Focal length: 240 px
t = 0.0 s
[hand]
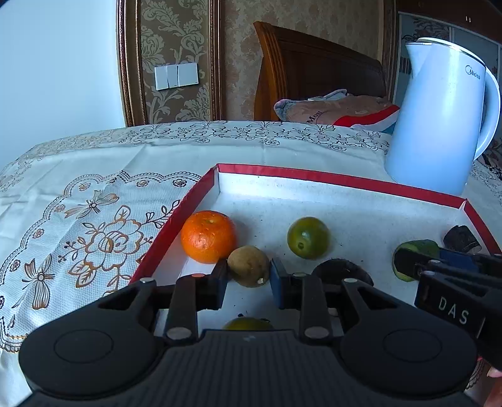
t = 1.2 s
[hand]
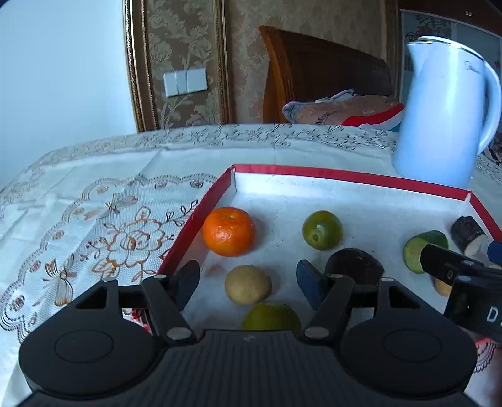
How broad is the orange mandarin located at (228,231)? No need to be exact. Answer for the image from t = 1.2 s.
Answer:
Around 4 centimetres, I'd say.
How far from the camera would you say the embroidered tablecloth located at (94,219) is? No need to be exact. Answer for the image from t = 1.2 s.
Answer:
That's 24 centimetres.
